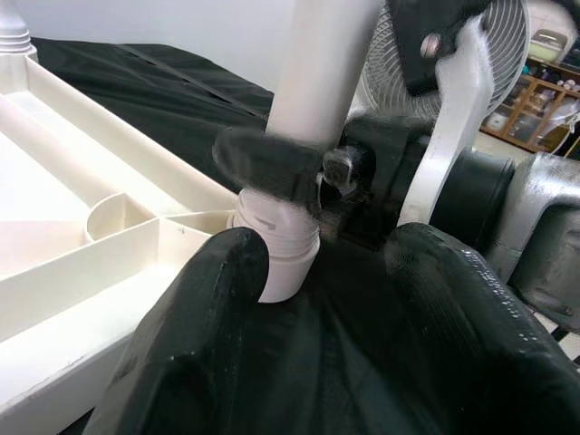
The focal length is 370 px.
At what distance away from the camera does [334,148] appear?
0.149 metres

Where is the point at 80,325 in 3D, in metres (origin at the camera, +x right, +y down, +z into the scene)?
(-0.079, 0.040, 0.137)

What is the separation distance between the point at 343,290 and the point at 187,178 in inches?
4.64

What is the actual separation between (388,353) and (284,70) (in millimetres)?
150

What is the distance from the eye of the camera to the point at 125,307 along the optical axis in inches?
5.90

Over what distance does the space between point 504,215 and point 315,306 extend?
11.7 centimetres

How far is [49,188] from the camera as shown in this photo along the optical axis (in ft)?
0.729

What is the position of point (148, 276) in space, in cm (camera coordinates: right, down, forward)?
(-6.6, 2.7, 16.7)

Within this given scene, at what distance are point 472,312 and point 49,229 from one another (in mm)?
202

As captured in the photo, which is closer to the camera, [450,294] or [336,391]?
[450,294]

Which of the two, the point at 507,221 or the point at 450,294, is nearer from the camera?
the point at 450,294

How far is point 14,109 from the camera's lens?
26.1 centimetres

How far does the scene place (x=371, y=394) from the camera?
0.172 m

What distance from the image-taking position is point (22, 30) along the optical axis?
11.67 inches

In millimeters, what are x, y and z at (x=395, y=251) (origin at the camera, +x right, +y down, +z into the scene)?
(25, 8, 91)

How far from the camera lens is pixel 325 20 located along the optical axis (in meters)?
0.140

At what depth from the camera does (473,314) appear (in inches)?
2.45

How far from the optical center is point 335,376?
0.175m

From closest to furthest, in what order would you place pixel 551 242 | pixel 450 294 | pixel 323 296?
pixel 450 294 → pixel 551 242 → pixel 323 296

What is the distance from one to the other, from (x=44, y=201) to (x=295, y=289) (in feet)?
0.500

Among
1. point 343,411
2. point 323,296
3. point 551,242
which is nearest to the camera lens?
point 551,242

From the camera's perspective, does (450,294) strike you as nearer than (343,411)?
Yes
